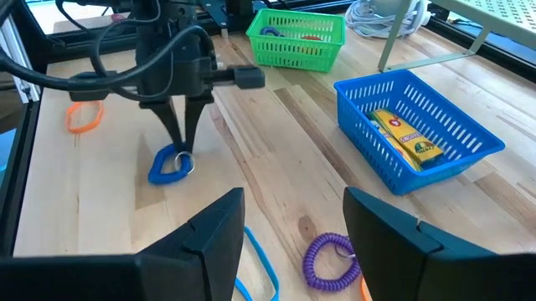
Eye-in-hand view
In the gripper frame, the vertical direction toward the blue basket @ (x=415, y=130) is down.
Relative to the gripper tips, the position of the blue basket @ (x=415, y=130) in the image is higher.
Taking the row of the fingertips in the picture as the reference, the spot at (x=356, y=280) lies below it.
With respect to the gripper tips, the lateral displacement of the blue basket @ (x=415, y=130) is 16.3 cm to the right.
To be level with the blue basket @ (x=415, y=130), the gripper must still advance 22.4 cm.
